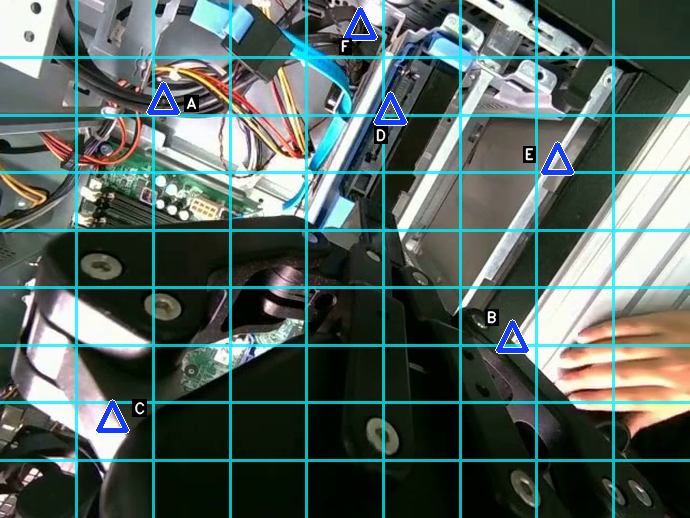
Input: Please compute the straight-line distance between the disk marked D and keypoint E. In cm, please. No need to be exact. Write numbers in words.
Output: seven centimetres
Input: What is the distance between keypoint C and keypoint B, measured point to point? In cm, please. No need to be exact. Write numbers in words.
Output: seventeen centimetres
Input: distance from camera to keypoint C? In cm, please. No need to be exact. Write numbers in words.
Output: six centimetres
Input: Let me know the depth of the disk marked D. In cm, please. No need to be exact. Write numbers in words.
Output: eighteen centimetres
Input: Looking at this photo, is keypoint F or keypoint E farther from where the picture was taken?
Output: keypoint F
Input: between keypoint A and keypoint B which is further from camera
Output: keypoint A
